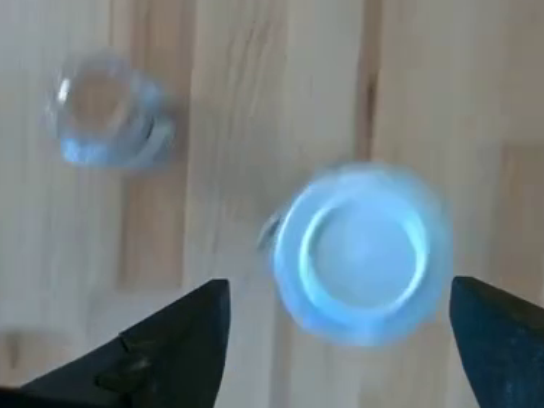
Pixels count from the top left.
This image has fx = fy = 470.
- the white-lidded bagel-seasoning jar at (362, 254) camera distance: 12 cm.
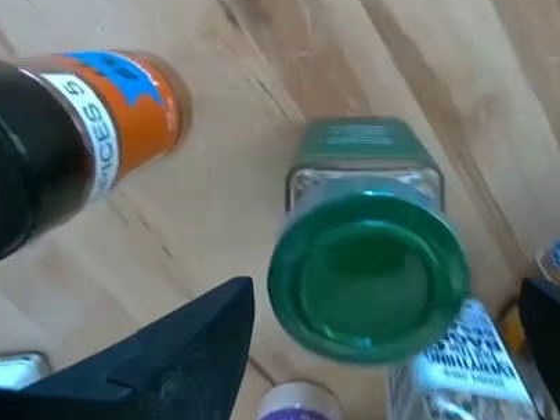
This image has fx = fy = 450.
- the green-lidded jar at (367, 267) camera distance: 10 cm.
